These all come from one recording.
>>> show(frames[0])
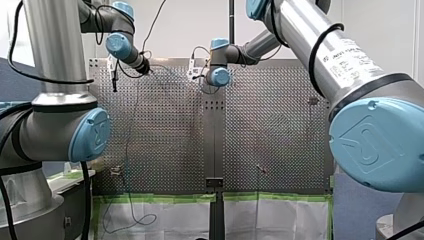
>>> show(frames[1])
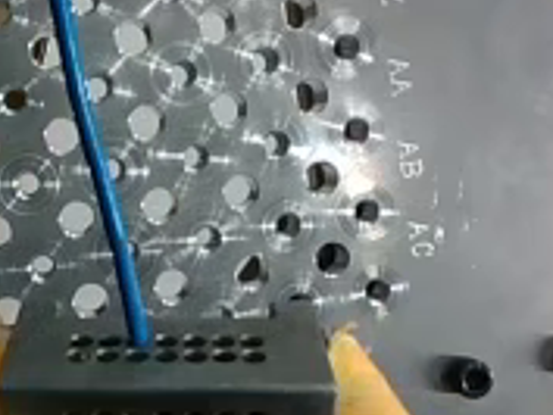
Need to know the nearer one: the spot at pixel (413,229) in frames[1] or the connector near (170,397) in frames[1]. the connector near (170,397) in frames[1]
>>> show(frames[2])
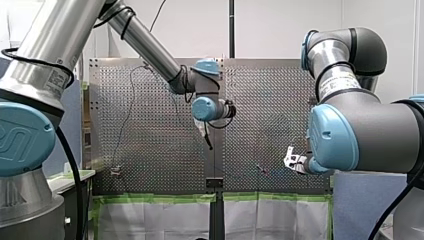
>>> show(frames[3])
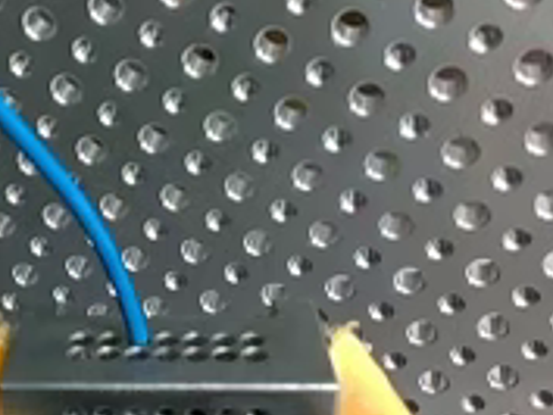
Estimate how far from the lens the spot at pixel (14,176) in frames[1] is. 21.3 cm
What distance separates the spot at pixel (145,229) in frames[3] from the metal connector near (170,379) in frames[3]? 17.6 cm
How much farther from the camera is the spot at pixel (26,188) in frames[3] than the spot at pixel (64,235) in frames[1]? 6.5 cm
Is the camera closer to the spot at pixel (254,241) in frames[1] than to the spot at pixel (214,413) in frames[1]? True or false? false
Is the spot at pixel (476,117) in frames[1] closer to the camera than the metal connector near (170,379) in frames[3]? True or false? false
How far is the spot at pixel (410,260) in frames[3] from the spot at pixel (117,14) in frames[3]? 10.9 cm
